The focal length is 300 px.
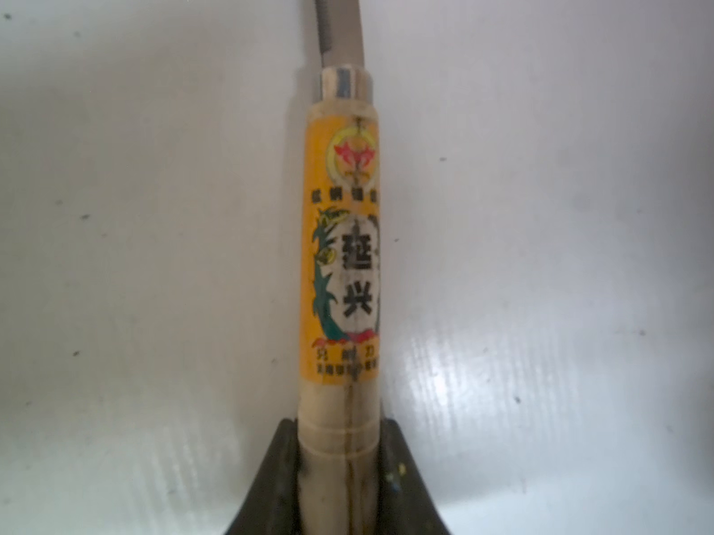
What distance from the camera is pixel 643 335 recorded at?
0.336 feet

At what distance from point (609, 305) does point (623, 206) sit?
2.9 cm

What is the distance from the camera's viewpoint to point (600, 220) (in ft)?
0.32

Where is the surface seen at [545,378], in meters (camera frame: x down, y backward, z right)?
(0.034, -0.101, 0.060)

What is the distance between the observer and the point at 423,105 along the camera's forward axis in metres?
0.09

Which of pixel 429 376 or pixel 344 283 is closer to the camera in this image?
pixel 344 283

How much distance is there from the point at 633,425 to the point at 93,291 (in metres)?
0.18

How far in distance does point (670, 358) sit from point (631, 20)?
99mm

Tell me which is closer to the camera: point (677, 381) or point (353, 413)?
point (353, 413)

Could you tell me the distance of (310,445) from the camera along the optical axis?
70 millimetres

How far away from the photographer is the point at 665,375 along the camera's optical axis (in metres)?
0.10

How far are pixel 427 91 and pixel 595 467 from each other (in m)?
0.13

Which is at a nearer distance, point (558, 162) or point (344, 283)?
point (344, 283)

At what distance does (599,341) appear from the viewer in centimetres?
10.1

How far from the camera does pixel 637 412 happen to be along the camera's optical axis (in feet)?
0.34

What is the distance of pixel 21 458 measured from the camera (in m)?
0.09

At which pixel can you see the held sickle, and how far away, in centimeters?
(340,277), 7.1 centimeters

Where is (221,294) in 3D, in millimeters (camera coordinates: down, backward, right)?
(8, -91, -42)
